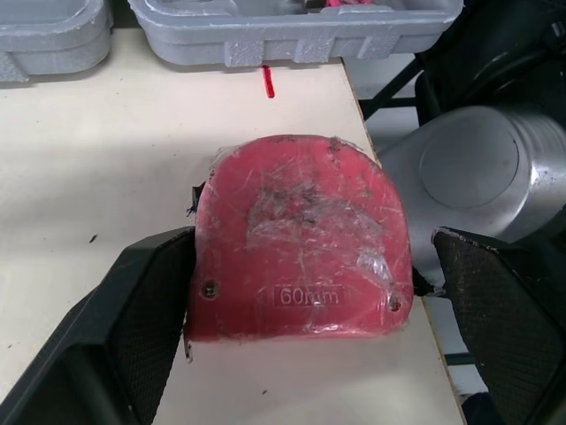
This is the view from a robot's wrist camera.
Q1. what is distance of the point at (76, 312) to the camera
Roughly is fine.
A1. Around 0.06 m.

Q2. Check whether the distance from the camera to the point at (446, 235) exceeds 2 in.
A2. Yes.

